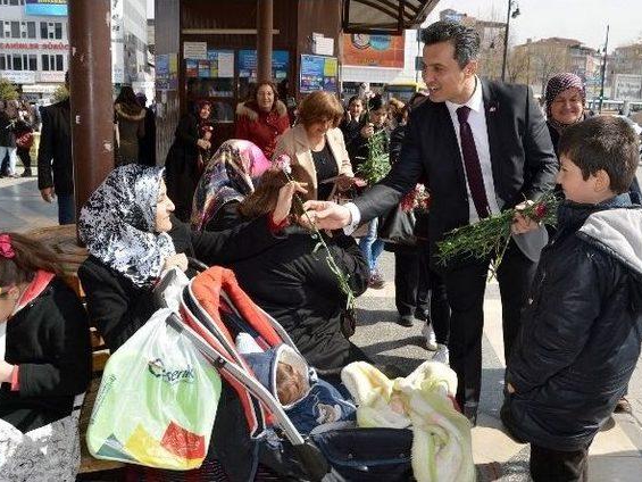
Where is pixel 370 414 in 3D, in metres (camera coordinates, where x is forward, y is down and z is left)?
(2.45, 0.65, -0.19)

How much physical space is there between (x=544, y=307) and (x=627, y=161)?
0.56 metres

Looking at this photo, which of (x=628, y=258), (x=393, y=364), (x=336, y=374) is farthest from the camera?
(x=393, y=364)

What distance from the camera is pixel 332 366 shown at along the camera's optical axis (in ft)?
9.76

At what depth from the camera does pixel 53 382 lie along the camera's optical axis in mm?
2246

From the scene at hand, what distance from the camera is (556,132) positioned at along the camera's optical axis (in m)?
3.61

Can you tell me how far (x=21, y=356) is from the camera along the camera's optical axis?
2.28m

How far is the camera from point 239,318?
265 cm

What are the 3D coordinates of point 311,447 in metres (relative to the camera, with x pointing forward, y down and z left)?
(2.17, 0.69, 0.03)

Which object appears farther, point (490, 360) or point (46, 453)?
point (490, 360)

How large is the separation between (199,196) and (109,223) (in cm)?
142

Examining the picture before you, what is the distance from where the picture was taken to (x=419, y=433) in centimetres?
228

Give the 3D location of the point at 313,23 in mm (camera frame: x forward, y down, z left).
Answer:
(10367, -3471, 128)

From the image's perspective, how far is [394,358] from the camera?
454cm

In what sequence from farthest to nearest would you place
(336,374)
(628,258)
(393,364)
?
1. (393,364)
2. (336,374)
3. (628,258)

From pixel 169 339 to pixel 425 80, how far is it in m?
1.77

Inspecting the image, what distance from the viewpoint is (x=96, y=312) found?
2.41 metres

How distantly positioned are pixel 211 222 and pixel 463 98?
143 centimetres

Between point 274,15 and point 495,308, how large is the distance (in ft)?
21.6

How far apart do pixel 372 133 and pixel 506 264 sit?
3.10 metres

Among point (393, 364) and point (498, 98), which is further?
point (393, 364)

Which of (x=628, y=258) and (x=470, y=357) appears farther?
(x=470, y=357)

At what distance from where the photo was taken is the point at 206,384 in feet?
6.97
